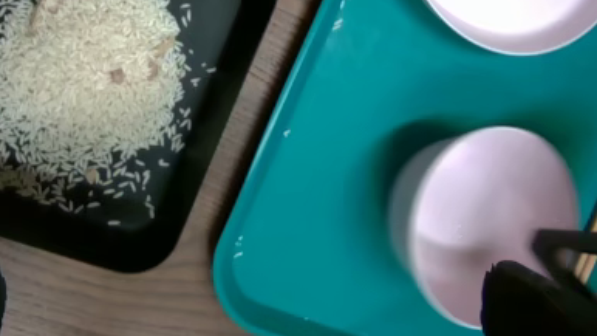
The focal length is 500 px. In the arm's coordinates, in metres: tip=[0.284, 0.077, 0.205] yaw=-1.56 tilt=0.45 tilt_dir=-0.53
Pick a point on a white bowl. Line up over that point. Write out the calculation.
White bowl: pixel (483, 191)
Where the gripper would land: (158, 133)
Offset right in the image: about 0.208 m
Offset up in the image: about -0.038 m
Image right, in the arm's axes = (cos(yaw), sin(yaw)) = (cos(-1.56), sin(-1.56)) = (0.011, -1.000)
Image up, in the arm's axes = (-sin(yaw), cos(yaw)) = (1.000, 0.011)
Move = offset right * image right + offset up * image up = 0.208 * (0.011, -1.000) + (-0.038) * (1.000, 0.011) = (-0.036, -0.208) m
Target = tip + move = (0.284, 0.077) + (-0.036, -0.208) = (0.248, -0.131) m
Distance to move = sqrt((-0.036)^2 + (-0.208)^2) = 0.211 m
Lined up before moving (within 0.02 m)? 0.211 >= 0.02, so no
